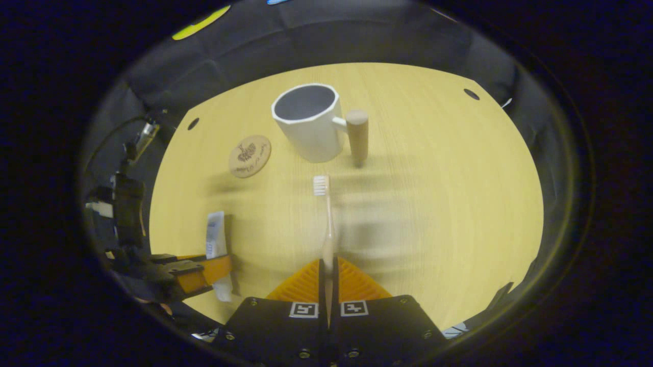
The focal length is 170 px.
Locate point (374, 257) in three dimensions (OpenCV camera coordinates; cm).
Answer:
(6.2, 10.4, 19.2)

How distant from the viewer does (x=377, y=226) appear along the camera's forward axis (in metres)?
0.20

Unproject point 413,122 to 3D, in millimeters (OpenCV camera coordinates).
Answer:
(155, -134, 246)

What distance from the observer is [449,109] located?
0.24 metres

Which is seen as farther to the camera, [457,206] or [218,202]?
[218,202]

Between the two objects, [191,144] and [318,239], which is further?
[191,144]

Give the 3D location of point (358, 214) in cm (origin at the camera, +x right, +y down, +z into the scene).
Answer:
(4.2, 4.0, 21.4)

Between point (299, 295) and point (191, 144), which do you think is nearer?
point (299, 295)

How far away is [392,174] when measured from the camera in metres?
0.22

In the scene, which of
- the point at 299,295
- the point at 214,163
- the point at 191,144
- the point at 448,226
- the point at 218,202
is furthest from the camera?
the point at 191,144

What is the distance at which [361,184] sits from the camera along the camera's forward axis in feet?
0.74

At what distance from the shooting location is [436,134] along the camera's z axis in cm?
23.0

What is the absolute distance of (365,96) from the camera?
0.941ft

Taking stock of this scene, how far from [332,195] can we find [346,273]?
0.13 m

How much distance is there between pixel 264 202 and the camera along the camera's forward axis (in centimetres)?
24.1

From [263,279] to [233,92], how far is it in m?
0.59

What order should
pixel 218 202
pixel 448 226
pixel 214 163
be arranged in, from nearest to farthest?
pixel 448 226
pixel 218 202
pixel 214 163

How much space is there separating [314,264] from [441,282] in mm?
198

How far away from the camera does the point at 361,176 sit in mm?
230

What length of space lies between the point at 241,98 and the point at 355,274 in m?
0.52

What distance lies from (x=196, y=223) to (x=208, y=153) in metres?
0.18

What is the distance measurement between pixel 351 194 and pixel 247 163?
191 millimetres

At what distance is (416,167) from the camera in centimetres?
22.0
